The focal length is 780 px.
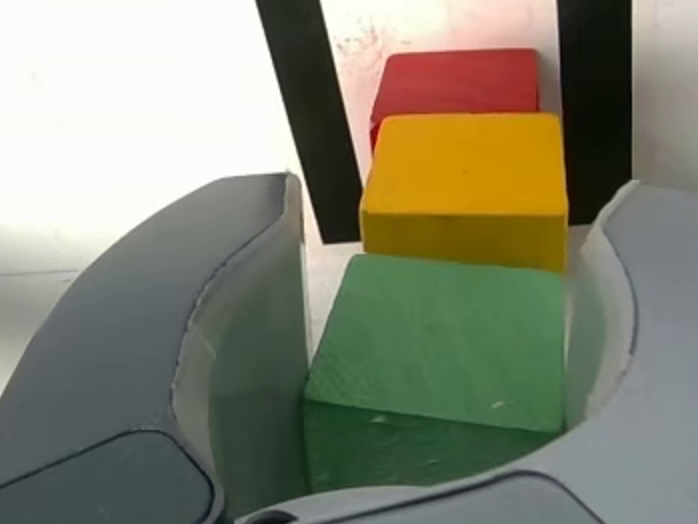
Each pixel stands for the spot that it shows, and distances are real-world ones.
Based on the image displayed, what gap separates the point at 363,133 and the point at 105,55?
0.268 ft

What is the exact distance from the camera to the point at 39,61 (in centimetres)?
23.6

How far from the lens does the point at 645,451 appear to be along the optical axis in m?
0.065

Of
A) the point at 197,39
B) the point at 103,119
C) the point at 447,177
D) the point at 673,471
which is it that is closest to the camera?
the point at 673,471

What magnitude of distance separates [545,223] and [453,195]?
1.9 centimetres

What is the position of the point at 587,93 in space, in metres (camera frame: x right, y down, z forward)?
(0.065, -0.046, 0.218)

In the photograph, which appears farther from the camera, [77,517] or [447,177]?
[447,177]

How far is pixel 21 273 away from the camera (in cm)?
29.6

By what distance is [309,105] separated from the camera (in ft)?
0.764

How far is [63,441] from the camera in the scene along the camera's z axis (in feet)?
0.242

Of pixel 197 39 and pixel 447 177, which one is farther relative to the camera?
pixel 197 39

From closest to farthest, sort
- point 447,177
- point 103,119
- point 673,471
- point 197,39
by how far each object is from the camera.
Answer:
point 673,471, point 447,177, point 197,39, point 103,119

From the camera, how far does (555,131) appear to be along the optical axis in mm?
173

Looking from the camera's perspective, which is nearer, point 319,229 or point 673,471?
point 673,471

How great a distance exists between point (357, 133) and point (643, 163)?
0.272 feet

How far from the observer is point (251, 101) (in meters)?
0.234

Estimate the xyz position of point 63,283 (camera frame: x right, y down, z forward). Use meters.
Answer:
(-0.110, 0.008, 0.295)

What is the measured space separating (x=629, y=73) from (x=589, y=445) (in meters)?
0.171

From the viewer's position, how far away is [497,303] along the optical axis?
5.20 inches

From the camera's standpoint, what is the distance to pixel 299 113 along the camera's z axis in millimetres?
235

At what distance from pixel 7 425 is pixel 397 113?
0.137m

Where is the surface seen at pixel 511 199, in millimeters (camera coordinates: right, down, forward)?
(32, -12, 156)
